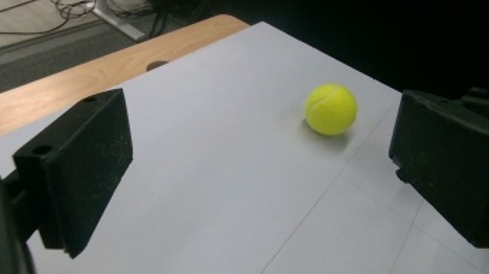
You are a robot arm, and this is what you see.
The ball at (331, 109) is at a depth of 372 mm.
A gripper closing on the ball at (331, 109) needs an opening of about 66 mm.
